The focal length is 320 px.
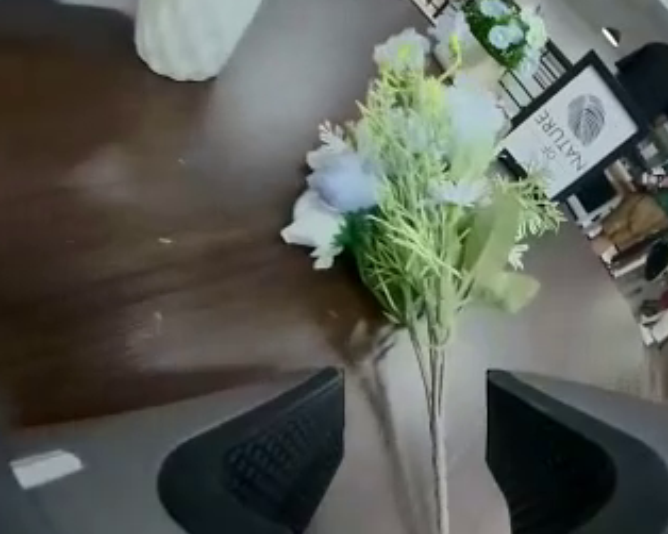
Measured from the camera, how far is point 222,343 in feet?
0.442

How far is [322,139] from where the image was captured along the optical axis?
218 mm

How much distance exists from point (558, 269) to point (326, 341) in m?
0.346

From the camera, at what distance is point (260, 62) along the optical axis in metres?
0.222

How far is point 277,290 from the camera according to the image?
0.516 feet

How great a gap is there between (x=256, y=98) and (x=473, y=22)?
1.358ft

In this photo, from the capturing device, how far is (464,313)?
21.9cm

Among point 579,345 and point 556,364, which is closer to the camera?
point 556,364

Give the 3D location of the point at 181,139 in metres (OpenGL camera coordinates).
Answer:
(-0.084, 0.065, -0.163)

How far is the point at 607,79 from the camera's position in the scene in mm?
276

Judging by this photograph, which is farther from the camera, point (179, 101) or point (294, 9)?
point (294, 9)

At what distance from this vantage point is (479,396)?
0.191m

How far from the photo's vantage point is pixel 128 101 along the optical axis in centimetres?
15.5

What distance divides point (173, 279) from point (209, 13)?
132 millimetres

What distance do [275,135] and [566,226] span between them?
500mm

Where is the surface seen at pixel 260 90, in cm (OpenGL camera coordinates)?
(-5.7, 12.1, -20.9)

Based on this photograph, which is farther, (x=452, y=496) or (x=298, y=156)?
(x=298, y=156)

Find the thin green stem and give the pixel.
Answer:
(430, 360)
